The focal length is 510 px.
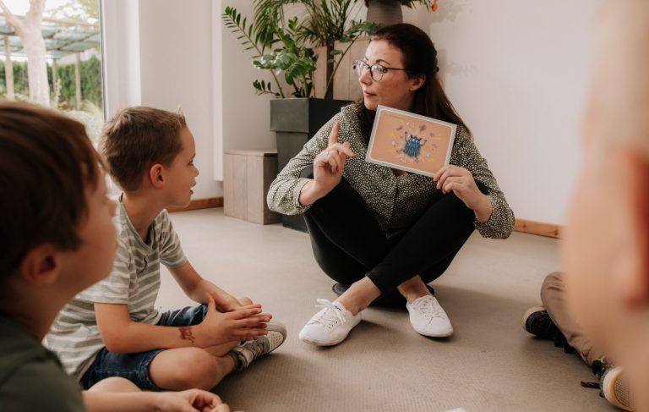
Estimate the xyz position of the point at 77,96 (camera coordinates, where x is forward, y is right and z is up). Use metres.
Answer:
(2.79, -1.37, 0.61)

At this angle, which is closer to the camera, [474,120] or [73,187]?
[73,187]

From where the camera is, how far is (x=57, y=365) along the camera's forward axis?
482 mm

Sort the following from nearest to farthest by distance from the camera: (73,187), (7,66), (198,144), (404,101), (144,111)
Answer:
(73,187) → (144,111) → (404,101) → (7,66) → (198,144)

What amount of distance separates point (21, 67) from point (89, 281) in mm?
2517

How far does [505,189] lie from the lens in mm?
2785

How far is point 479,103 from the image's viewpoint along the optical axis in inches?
109

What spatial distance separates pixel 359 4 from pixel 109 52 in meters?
1.49

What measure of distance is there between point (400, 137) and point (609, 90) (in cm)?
122

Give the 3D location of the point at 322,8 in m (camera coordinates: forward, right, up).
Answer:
(3.00, -0.01, 1.17)

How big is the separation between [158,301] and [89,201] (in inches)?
42.2

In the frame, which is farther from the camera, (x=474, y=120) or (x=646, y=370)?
(x=474, y=120)

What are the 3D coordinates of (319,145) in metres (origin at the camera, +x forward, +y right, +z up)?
(1.54, -0.01, 0.18)

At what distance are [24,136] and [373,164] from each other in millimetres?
1158

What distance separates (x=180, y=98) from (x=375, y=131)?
1859 millimetres

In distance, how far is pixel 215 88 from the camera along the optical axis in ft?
10.2

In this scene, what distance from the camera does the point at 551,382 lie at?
111 centimetres

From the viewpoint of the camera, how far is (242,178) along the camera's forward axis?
292 cm

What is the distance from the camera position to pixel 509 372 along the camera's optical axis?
3.79 feet

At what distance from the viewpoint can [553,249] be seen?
7.77 feet

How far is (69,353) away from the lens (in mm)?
921

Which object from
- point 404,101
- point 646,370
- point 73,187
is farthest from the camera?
point 404,101

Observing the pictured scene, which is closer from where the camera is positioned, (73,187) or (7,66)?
(73,187)
